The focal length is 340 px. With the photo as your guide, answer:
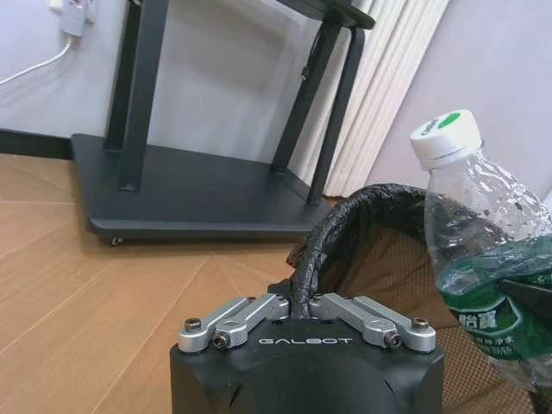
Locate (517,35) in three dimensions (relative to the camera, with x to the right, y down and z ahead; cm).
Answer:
(72.5, -53.0, 101.7)

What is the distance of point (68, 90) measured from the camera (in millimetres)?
809

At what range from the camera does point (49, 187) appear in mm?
746

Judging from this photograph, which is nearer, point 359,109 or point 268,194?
point 268,194

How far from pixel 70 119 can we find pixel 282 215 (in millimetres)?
584

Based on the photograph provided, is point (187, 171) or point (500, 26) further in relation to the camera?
point (500, 26)

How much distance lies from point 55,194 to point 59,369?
1.474 ft

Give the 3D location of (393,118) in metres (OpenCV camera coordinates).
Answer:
(0.441, -0.353, 1.288)

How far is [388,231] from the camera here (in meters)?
0.244

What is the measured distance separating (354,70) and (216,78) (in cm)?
39.6

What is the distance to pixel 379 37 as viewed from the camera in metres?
1.055

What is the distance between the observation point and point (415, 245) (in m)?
0.252

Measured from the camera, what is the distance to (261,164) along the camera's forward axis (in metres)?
1.156

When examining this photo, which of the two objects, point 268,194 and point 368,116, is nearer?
point 268,194

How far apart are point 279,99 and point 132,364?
932mm

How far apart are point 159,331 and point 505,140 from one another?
1111 mm

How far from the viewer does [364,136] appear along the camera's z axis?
1.252 metres

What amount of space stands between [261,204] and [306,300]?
2.311 feet

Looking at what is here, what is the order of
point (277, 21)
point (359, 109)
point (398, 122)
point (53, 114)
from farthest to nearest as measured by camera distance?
point (398, 122), point (359, 109), point (277, 21), point (53, 114)

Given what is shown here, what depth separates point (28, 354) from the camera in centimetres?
41.5

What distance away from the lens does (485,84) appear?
1085 mm

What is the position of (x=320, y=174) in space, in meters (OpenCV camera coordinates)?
(0.121, -0.104, 0.963)

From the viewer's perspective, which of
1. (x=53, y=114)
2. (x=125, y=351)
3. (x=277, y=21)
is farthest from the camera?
(x=277, y=21)
